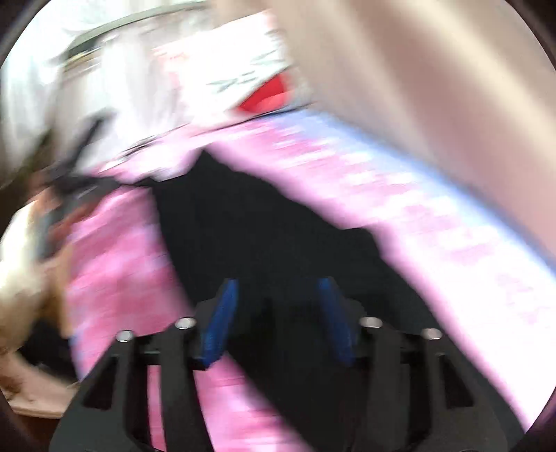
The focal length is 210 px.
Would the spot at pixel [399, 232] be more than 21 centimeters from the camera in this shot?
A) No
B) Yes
B) Yes
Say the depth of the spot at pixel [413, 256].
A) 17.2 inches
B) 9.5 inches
B) 9.5 inches
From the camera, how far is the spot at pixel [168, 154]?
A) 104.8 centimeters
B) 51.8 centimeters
B) 51.8 centimeters
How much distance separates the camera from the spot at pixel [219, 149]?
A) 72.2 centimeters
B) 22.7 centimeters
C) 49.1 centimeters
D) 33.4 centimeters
C) 49.1 centimeters
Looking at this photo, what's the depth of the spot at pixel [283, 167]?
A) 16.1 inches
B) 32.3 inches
A) 16.1 inches
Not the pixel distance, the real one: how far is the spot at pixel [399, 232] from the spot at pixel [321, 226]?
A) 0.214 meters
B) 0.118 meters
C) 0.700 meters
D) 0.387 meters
B) 0.118 meters
